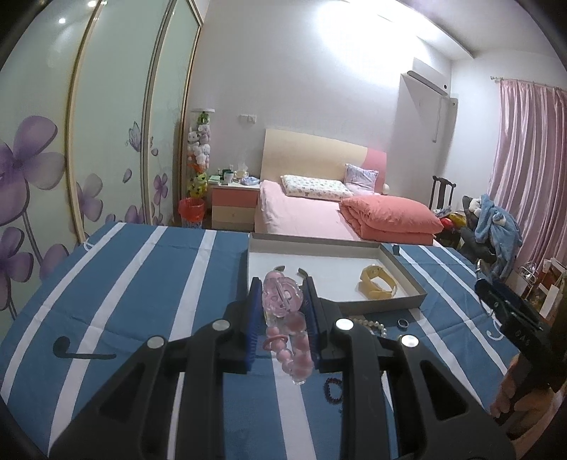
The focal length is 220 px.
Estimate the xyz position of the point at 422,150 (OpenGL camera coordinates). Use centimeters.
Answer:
(191.2, 109.8, -238.3)

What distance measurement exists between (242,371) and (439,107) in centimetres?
356.3

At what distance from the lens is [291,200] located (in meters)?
1.785

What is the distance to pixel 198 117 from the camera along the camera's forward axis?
1780mm

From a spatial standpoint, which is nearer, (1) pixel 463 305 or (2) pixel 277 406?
(2) pixel 277 406

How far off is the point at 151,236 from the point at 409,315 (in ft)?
1.838

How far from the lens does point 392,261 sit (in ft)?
1.478

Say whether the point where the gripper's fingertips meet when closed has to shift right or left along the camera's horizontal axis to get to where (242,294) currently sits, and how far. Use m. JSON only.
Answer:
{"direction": "left", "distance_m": 0.063}

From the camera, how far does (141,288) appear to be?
290 mm

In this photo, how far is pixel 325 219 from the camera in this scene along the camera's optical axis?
5.054ft

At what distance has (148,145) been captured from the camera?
1.199 meters

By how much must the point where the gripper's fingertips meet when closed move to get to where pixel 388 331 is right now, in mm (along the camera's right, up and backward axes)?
(166, -123, -155)

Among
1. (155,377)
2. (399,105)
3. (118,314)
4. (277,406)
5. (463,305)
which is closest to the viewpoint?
(155,377)

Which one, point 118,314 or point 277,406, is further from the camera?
point 118,314

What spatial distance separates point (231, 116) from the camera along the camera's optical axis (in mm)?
1951

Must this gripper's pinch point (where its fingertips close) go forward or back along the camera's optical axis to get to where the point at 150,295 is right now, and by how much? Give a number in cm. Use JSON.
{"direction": "forward", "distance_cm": 15.2}

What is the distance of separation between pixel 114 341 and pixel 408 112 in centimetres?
314.0

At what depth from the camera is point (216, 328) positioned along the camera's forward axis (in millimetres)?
70

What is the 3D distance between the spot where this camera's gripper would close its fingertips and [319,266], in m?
0.316

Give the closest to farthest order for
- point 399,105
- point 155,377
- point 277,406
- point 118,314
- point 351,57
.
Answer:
1. point 155,377
2. point 277,406
3. point 118,314
4. point 351,57
5. point 399,105

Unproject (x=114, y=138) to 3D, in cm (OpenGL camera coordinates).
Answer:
(-90.0, 49.2, -82.6)

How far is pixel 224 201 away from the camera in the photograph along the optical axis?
197.4 centimetres

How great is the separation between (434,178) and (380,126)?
92.2 centimetres

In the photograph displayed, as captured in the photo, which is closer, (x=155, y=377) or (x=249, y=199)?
(x=155, y=377)

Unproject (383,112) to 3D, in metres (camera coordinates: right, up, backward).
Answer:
(1.200, 1.415, -2.120)

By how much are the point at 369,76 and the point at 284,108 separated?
3.678 ft

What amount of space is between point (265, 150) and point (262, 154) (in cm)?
5.3
